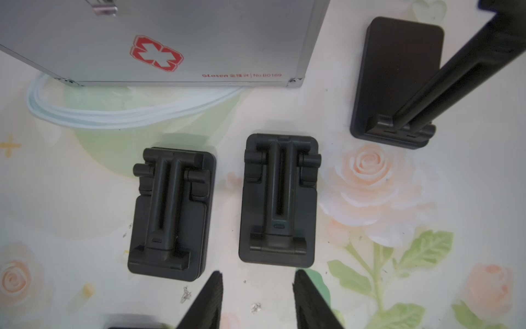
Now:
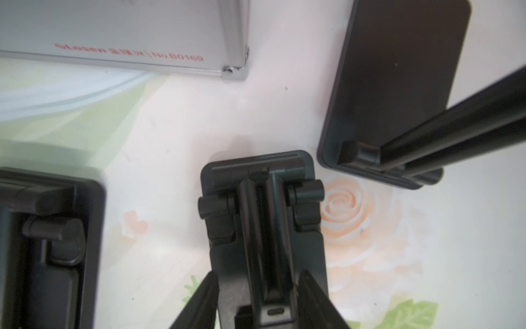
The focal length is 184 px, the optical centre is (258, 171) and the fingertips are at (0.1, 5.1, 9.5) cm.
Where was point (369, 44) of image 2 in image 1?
[379, 58]
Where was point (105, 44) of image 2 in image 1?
[228, 71]
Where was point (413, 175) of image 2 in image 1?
[415, 132]
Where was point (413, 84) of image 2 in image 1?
[411, 79]
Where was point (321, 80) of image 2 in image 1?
[349, 83]
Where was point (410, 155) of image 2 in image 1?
[411, 113]
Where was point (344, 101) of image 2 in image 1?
[365, 93]
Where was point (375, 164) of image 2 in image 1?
[389, 127]
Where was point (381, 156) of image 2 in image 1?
[393, 121]
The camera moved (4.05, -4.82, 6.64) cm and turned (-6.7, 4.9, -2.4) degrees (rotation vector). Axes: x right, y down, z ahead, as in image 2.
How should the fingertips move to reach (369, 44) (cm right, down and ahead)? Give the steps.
Same point in image 1: (379, 58)
Lens distortion: small
Without the rotation = (379, 58) rotated by (6.7, -4.9, 2.4) degrees = (371, 38)
Parallax in y = 38 - 44 = -6 px, too small to triangulate
Estimated depth ~ 11.6 cm
Right of the camera ~ 7.0 cm
Down from the camera ~ -7.5 cm
From the fingertips = (right, down, depth) - fingertips = (7.0, -7.5, 11.6) - (0.1, 5.1, 9.5) = (6.9, -12.6, 2.1) cm
Is that point where the fingertips would close? no
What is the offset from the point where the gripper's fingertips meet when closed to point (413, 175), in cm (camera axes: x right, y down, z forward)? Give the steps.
Same point in image 1: (415, 132)
Lens distortion: small, but non-square pixels can throw off triangulation
Estimated depth ~ 9.9 cm
Right of the camera = (x - centre x) * depth / focal length = (413 - 258) * 9.9 / 184 = 8.3 cm
Down from the camera = (y - centre y) * depth / focal length = (175 - 171) * 9.9 / 184 = 0.2 cm
From the fingertips = (right, down, depth) - fingertips = (8.3, 0.2, 9.9) - (0.1, 5.1, 9.5) = (8.2, -4.9, 0.4) cm
Is that point where the fingertips would close? no
